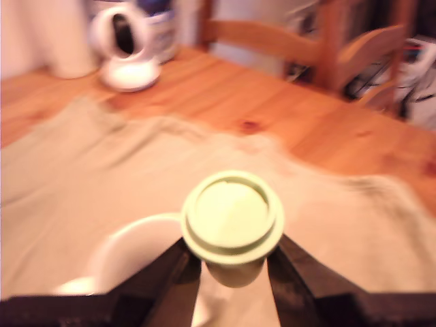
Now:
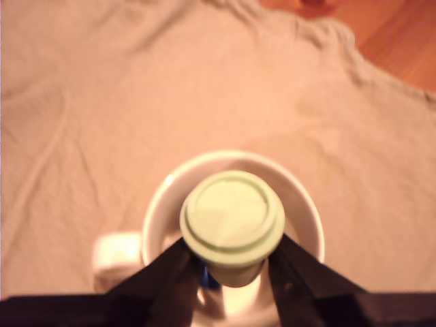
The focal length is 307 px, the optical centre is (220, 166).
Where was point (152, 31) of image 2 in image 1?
[126, 151]
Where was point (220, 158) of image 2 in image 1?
[153, 219]
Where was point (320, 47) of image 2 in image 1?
[254, 152]
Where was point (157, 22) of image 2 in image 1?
[130, 145]
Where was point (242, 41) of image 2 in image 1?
[195, 152]
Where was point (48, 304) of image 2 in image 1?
on the gripper
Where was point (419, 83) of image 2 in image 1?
[337, 172]
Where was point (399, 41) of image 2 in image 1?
[319, 144]
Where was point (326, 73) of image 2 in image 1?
[260, 170]
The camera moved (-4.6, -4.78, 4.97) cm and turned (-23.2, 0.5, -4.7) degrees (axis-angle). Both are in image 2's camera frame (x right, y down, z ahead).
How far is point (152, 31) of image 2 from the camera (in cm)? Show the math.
Same point in image 1: (126, 151)
Lens distortion: small
Corrected for the turn = (126, 151) rotated by (23.2, -0.5, 4.7) degrees = (119, 7)
Shift in x = 119 - 152 = -33 px
Pixels from centre = 119 - 220 = -101 px
Depth = (focal length * move right - pixels from centre * move ahead) / shift = (307 * (-4.6) - (-101) * 4.97) / (-33) = (-1412.2 - (-501.97)) / (-33) = -910.23 / (-33) = 27.6 cm
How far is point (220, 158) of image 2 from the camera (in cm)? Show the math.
Same point in image 1: (153, 219)
Lens distortion: small
Corrected for the turn = (153, 219) rotated by (23.2, -0.5, 4.7) degrees = (150, 87)
Shift in y = 87 - 158 = -71 px
Pixels from centre = 87 - 166 = -79 px
Depth = (focal length * move down - pixels from centre * move ahead) / shift = (307 * (-4.78) - (-79) * 4.97) / (-71) = (-1467.46 - (-392.63)) / (-71) = -1074.83 / (-71) = 15.1 cm
